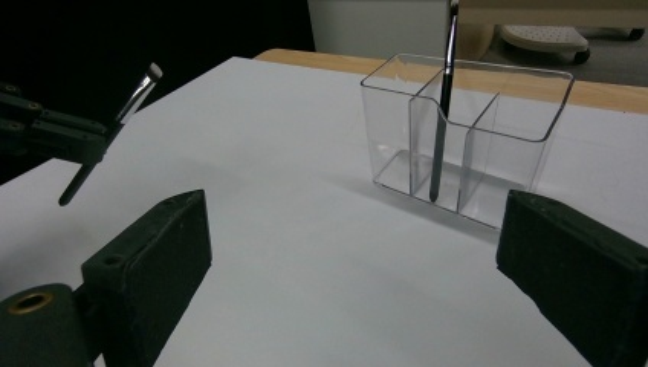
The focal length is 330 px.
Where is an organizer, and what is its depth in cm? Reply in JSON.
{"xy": [509, 98], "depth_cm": 24.1}
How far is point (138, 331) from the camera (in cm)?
6.2
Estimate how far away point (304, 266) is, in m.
0.258
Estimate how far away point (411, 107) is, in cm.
23.1
